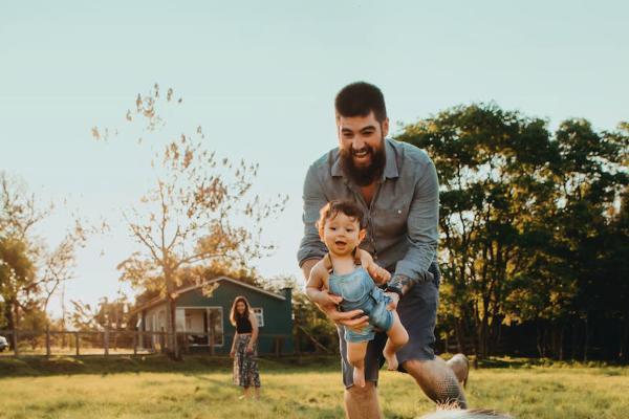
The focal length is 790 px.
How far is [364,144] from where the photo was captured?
471cm

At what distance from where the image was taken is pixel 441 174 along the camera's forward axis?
122 ft

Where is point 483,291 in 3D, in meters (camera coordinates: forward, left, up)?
(37.12, -7.91, -3.84)

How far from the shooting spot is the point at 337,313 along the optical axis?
4094mm

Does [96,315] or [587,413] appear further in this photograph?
[96,315]

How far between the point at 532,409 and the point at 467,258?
27599mm

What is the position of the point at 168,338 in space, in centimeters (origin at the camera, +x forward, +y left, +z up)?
(3497, 643, -570)

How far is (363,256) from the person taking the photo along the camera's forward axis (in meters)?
4.20

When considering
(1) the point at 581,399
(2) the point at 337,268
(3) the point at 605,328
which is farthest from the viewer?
(3) the point at 605,328

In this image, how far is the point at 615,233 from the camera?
37.7 metres

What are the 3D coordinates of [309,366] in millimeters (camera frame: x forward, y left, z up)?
(36656, 218, -7228)

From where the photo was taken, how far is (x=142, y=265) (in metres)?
32.5

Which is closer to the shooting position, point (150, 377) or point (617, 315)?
point (150, 377)

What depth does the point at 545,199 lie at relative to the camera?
37.0 metres

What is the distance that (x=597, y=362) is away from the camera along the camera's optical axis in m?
35.1

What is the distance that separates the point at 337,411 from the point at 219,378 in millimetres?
12080

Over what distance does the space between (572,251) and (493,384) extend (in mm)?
23610

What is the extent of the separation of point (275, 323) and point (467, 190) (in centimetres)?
1864

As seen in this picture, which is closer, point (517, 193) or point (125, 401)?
point (125, 401)

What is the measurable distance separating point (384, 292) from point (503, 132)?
3405cm

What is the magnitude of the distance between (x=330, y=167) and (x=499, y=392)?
28.5ft

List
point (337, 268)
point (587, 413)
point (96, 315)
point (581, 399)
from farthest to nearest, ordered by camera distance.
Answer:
point (96, 315) > point (581, 399) > point (587, 413) > point (337, 268)

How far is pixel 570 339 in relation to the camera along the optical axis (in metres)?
43.0
